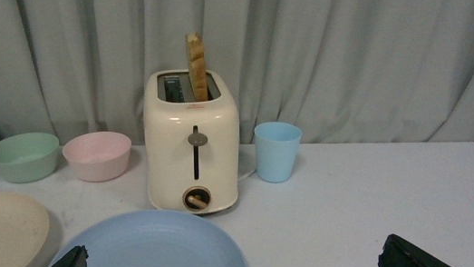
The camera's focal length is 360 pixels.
**Question:** Do you know how far the fingertips are from the cream toaster (centimeters)?
**Answer:** Something like 35.9 cm.

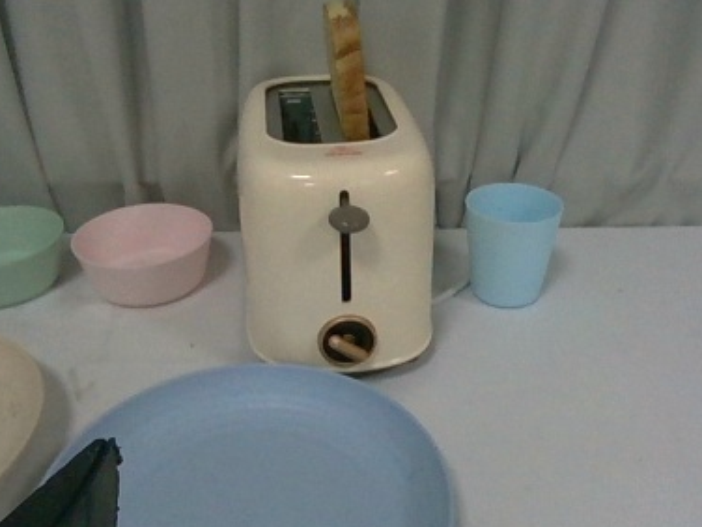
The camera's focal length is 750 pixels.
**Question:** Do you know how far the fingertips are from the cream toaster (centimeters)?
**Answer:** Something like 35.9 cm.

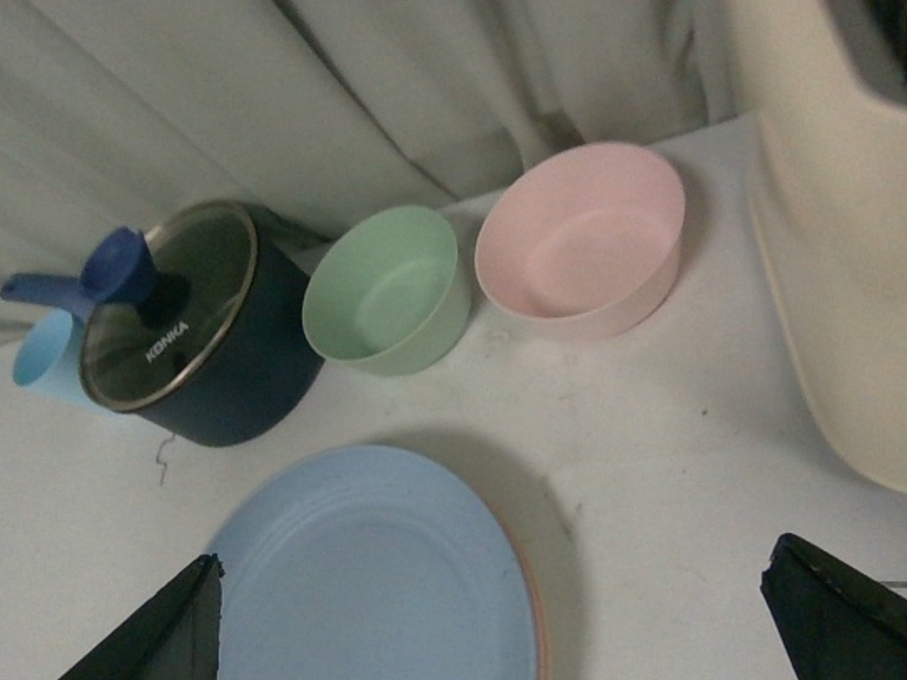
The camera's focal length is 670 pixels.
**Question:** Do you know how far the fingertips are from the blue plate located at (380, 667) (centimeters)?
**Answer:** Something like 28.6 cm.

